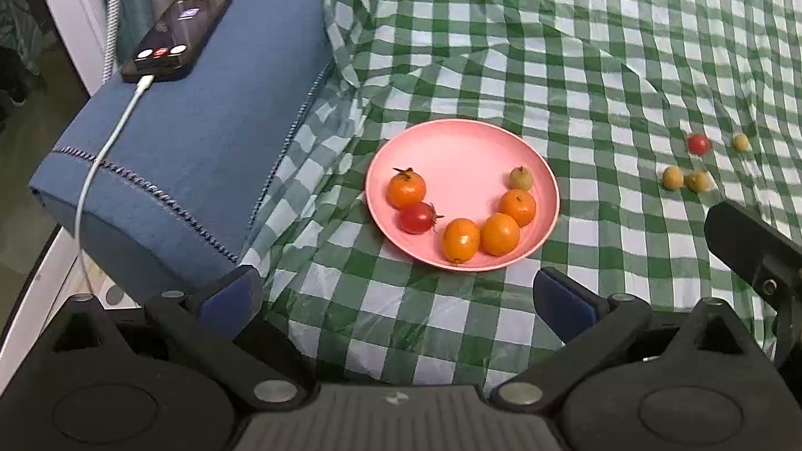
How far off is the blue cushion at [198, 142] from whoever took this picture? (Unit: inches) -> 12.2
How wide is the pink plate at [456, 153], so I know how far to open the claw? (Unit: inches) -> 7.8
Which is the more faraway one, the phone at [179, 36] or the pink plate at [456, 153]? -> pink plate
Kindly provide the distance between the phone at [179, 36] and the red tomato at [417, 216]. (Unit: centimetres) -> 29.6
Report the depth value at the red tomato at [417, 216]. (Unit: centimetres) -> 39.4
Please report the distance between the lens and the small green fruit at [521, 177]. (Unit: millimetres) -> 426
